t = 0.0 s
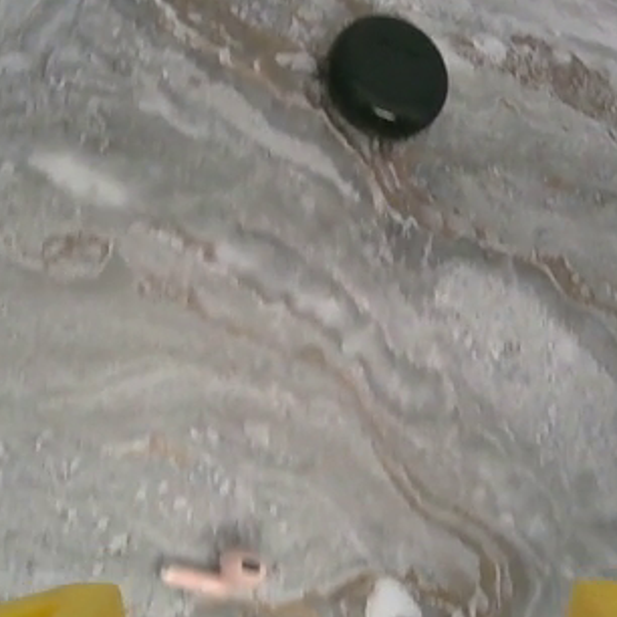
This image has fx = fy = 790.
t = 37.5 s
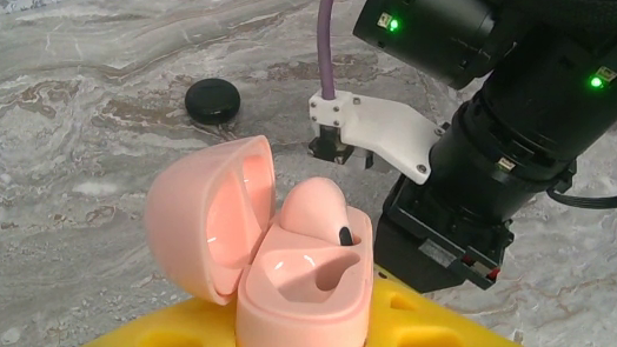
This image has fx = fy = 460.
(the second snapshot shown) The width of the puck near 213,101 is 48 millimetres.
